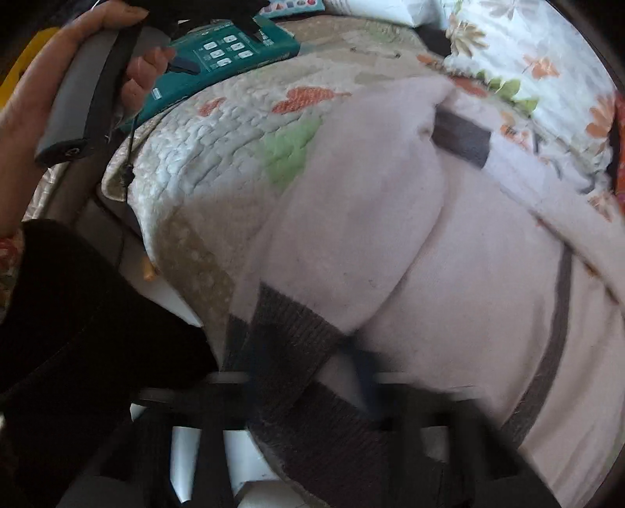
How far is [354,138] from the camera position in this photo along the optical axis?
0.558 ft

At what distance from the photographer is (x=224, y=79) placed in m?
0.302

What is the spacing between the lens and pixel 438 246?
0.463 ft

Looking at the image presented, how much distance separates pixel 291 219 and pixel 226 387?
106mm

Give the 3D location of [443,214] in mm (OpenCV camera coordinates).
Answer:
(97, -38, 150)

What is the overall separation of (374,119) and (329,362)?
0.197 m

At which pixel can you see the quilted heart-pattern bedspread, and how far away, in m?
[203, 144], 0.222 m

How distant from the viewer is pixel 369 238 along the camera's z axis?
14.1 centimetres

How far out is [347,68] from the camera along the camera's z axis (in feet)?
0.959

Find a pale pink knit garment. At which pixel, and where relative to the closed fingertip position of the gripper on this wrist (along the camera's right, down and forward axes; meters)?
(449, 242), offset (0.093, -0.053, 0.012)

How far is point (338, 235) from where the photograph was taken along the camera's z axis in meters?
0.143

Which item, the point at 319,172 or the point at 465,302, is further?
the point at 319,172

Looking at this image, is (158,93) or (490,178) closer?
(490,178)

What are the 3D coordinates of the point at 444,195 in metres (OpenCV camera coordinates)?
(0.104, -0.056, 0.158)

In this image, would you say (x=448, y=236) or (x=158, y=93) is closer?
(x=448, y=236)

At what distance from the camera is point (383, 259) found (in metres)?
0.136

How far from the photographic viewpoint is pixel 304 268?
0.448ft

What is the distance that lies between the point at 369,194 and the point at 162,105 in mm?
380

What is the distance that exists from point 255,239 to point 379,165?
102 millimetres
